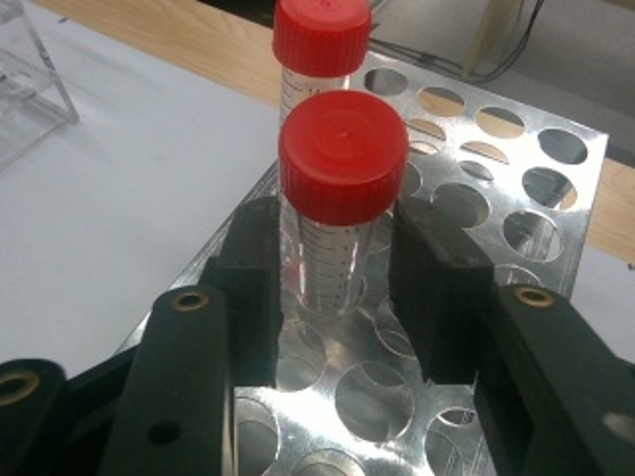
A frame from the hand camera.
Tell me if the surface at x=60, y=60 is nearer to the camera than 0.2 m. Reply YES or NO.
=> NO
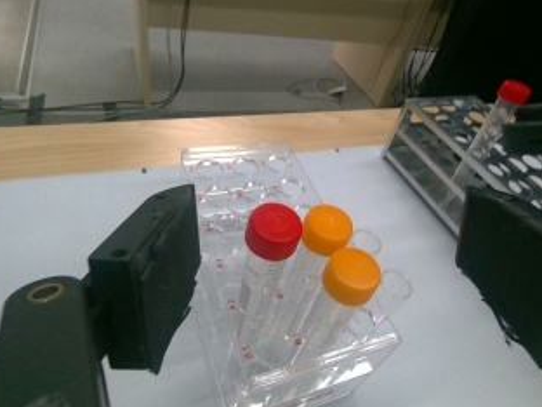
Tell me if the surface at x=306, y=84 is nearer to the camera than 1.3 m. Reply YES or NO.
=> NO
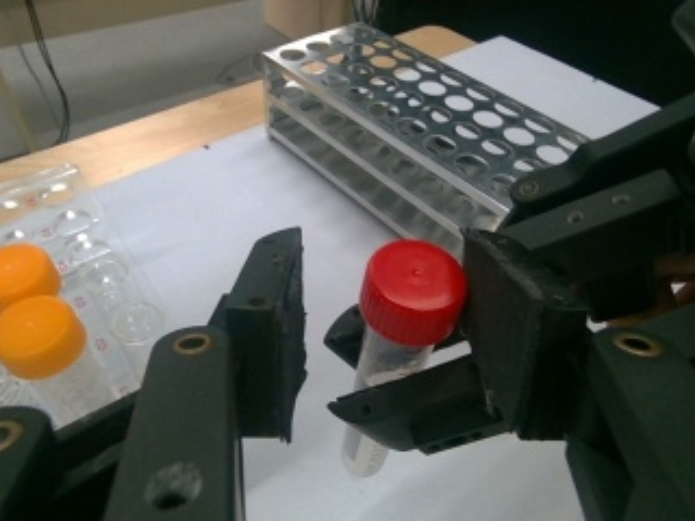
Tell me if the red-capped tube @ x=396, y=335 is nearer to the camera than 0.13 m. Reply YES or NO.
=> YES
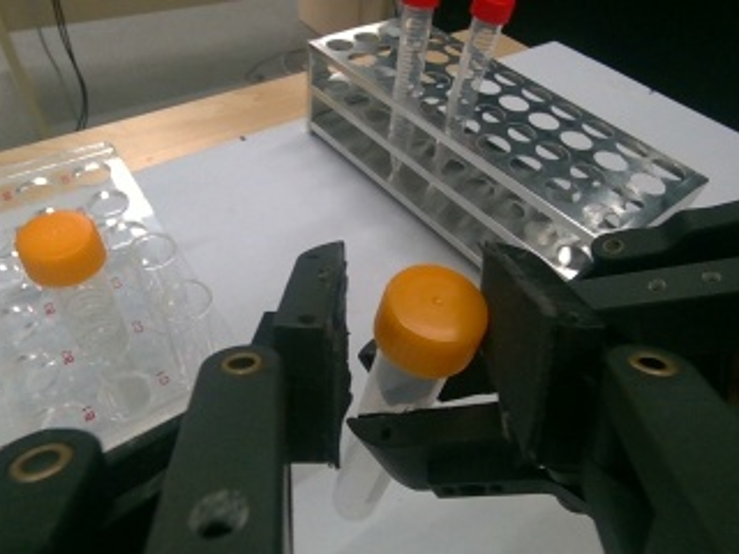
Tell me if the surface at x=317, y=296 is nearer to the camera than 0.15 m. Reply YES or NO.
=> YES
